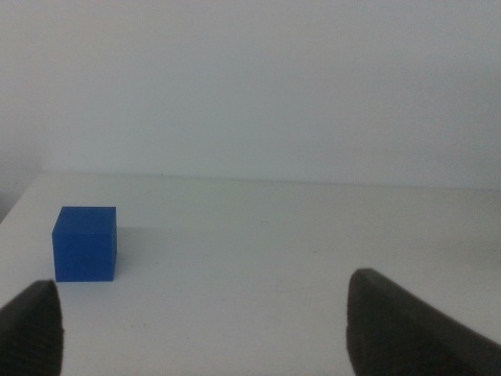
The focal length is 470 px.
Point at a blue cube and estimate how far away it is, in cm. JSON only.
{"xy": [84, 243], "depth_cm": 41.7}
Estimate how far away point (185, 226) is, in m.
0.547
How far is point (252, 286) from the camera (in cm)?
44.2
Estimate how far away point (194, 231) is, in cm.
53.7
